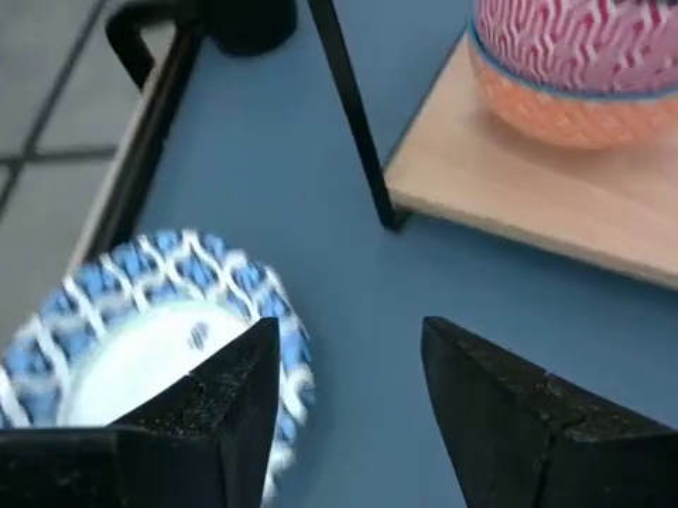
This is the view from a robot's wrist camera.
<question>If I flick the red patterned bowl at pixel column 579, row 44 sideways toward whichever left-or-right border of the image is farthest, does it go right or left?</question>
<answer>left</answer>
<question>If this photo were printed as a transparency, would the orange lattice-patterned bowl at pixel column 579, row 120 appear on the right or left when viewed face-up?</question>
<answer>right</answer>
